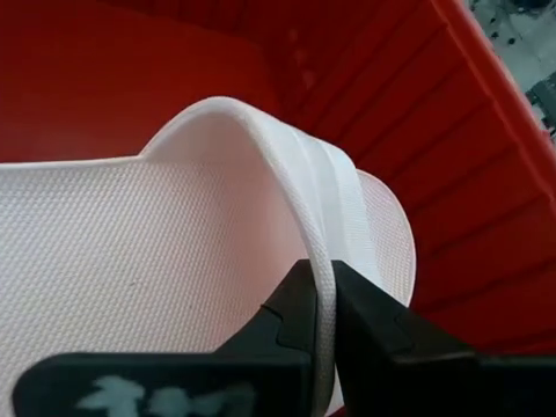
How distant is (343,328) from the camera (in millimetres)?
81

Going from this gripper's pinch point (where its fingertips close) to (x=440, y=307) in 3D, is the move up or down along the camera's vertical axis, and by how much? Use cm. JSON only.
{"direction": "down", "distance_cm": 4.4}

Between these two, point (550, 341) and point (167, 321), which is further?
point (550, 341)

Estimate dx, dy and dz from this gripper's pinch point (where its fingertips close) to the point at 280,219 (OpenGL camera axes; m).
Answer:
(-0.011, 0.015, -0.027)

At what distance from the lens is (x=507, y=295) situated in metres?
0.204

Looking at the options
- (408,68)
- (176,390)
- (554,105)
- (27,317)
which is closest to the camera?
(176,390)

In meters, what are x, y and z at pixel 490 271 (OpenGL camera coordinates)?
(0.122, -0.036, -0.212)

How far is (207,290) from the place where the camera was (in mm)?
139

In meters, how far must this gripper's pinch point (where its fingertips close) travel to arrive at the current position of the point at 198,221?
0.056

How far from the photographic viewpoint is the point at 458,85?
229 millimetres

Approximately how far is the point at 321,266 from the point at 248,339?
0.106ft

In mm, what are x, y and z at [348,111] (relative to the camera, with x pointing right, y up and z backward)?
(58, 80, -309)

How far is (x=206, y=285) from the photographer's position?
0.457 ft

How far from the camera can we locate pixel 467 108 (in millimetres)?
224

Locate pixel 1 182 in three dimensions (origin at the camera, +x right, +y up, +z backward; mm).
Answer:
(-94, 9, -128)

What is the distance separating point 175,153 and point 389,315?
3.91 inches

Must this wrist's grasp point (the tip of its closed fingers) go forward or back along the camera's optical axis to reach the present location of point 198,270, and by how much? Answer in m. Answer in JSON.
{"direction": "forward", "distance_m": 0.031}

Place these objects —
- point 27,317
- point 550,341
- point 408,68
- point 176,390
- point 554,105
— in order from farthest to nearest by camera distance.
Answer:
1. point 554,105
2. point 408,68
3. point 550,341
4. point 27,317
5. point 176,390

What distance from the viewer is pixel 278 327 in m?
0.065

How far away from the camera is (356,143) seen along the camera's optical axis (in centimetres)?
30.0

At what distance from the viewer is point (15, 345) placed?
12.1 cm

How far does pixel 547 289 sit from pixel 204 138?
18.7cm

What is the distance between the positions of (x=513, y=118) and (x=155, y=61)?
294mm

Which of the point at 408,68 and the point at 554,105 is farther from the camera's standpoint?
the point at 554,105

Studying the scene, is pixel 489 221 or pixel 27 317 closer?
pixel 27 317

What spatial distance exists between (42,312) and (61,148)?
185mm

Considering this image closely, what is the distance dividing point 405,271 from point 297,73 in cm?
26.5
